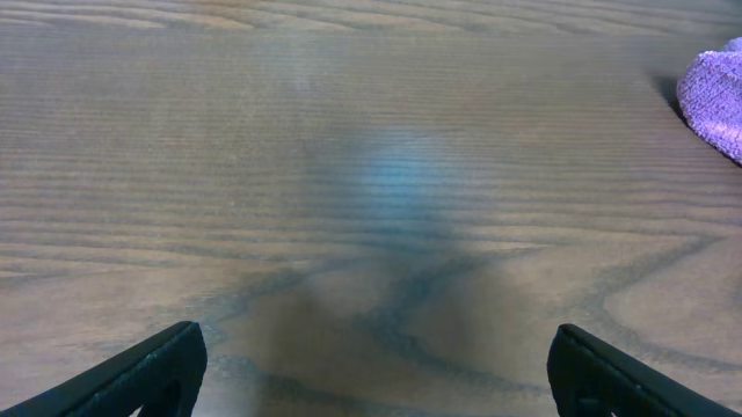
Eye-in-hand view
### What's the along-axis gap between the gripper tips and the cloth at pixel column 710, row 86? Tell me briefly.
19.8 centimeters.

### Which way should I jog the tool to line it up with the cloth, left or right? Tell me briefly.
Right, no doubt.

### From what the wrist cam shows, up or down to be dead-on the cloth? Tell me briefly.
Looks like up.

